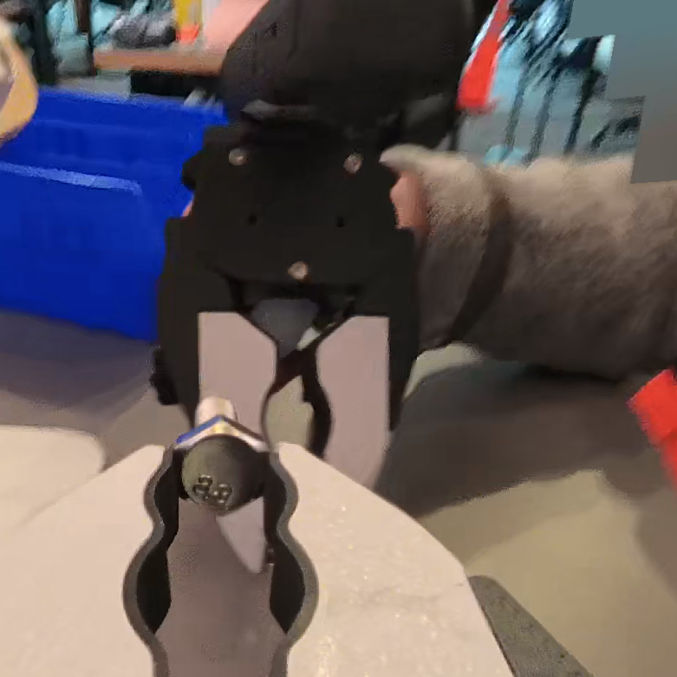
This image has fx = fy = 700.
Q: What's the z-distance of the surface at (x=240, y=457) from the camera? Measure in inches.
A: 4.8 inches
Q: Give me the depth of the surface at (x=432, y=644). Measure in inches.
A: 3.1 inches
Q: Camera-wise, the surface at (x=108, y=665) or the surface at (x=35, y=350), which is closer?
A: The surface at (x=108, y=665)
